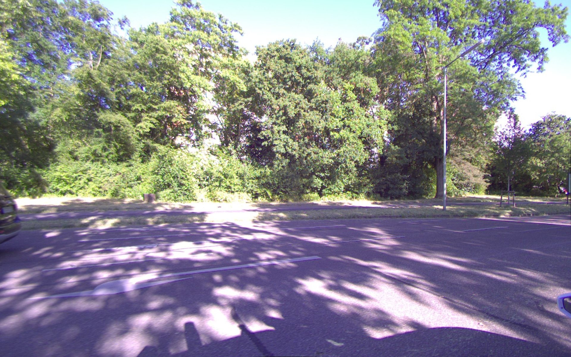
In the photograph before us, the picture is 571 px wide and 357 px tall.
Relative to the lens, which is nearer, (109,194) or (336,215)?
(336,215)

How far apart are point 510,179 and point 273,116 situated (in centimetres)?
5699

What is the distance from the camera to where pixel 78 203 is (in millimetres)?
14653

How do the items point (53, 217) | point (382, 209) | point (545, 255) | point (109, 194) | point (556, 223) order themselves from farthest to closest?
1. point (109, 194)
2. point (382, 209)
3. point (556, 223)
4. point (53, 217)
5. point (545, 255)

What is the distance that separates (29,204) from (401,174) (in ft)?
82.8

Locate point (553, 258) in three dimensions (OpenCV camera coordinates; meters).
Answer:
(5.37, 1.51, 5.92)

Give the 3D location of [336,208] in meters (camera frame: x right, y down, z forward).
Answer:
(2.71, 1.47, 16.10)

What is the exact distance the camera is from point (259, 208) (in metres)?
15.9

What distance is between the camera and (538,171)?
43705 mm

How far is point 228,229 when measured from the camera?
9584mm

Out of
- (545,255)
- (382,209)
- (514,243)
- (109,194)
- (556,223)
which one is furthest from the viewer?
(109,194)

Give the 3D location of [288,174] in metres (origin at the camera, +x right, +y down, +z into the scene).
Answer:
(0.05, -0.43, 21.28)

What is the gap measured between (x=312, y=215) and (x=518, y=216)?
10.9m

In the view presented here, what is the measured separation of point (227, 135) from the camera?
2938cm

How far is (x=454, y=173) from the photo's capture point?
37.5m

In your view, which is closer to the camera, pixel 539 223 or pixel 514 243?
pixel 514 243

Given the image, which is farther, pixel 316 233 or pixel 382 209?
pixel 382 209

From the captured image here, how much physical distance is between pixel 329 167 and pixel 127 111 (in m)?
16.7

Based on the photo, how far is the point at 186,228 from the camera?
9.48 m

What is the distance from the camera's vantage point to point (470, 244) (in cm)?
737

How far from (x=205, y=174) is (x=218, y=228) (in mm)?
12183

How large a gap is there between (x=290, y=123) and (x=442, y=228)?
1602cm

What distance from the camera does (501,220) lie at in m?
12.8
